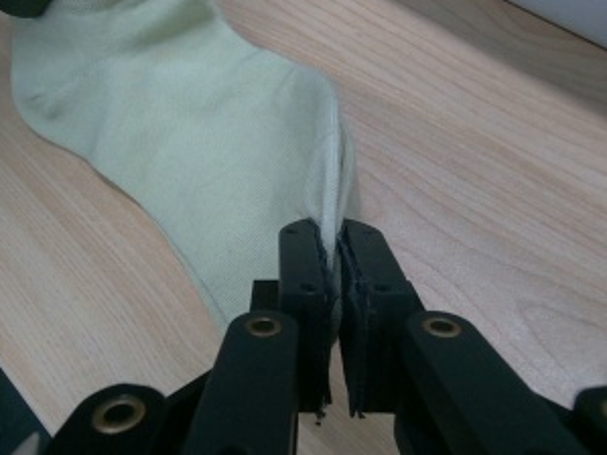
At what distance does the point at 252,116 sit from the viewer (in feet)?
0.55

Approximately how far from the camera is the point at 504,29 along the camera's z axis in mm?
173

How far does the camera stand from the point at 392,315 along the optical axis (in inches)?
3.02

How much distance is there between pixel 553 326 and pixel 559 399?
0.069 feet

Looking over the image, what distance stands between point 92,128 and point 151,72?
0.113 feet

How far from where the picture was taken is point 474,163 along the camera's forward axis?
0.518ft

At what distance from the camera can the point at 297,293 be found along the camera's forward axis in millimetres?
77

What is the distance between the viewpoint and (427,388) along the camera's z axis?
0.208 ft

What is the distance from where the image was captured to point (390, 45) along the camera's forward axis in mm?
179

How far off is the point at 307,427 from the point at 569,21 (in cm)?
16.7

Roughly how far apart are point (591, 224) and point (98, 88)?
0.19 meters

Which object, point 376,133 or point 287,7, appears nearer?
point 376,133

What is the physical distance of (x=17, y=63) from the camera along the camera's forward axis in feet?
0.64

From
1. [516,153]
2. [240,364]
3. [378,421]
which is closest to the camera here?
[240,364]

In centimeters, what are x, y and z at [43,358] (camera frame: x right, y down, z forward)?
(-9.6, 4.8, 15.8)

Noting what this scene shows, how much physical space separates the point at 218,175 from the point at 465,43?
0.359ft

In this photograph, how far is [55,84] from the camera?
0.19 meters

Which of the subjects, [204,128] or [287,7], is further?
[287,7]

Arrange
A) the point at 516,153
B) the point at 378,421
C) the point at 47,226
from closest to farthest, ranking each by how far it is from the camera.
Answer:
the point at 378,421
the point at 516,153
the point at 47,226

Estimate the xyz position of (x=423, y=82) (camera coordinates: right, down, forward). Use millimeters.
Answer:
(46, -56, 171)

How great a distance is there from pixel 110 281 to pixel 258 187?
0.219 feet

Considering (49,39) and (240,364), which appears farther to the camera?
(49,39)

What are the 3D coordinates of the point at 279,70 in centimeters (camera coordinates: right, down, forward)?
(-1.0, -6.1, 17.1)
